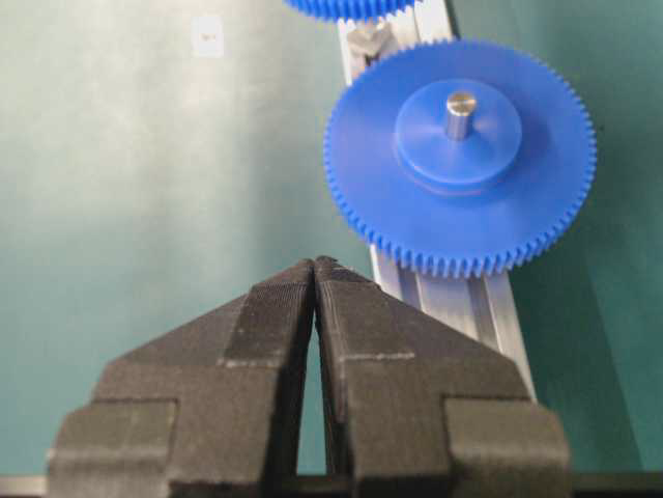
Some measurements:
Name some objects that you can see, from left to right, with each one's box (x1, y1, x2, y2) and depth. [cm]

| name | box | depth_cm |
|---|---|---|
| blue plastic gear | [324, 40, 597, 278] | 28.9 |
| silver aluminum rail | [338, 0, 536, 399] | 30.6 |
| silver metal bolt | [347, 21, 395, 65] | 36.1 |
| silver metal bolt | [445, 91, 477, 140] | 27.7 |

